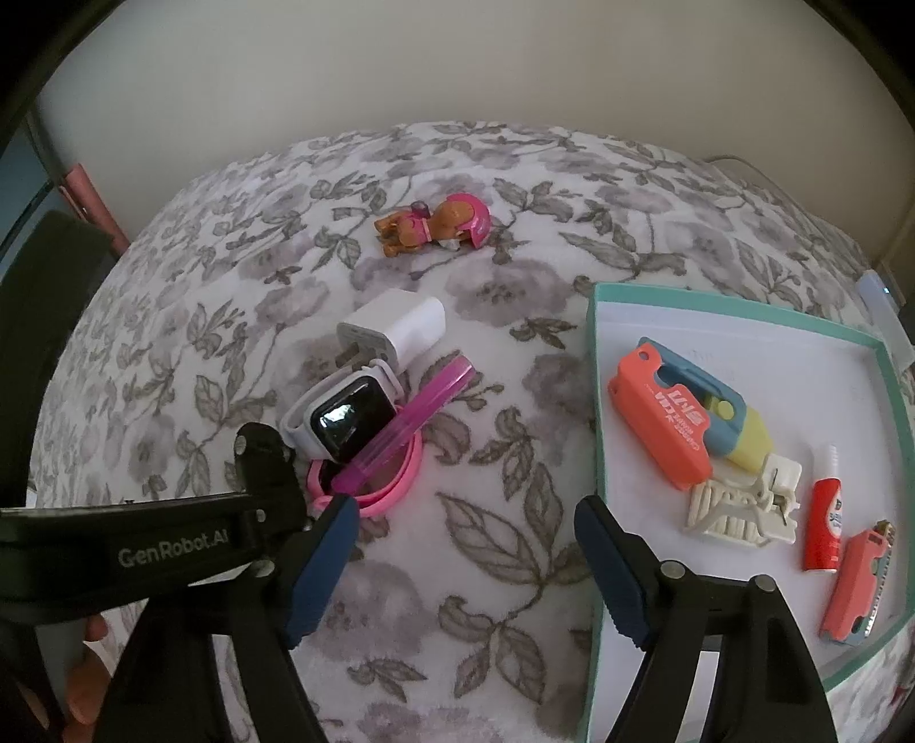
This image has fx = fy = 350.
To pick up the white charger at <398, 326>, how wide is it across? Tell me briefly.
My estimate is 4.9 centimetres.
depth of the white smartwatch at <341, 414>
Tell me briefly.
Depth: 14.7 centimetres.
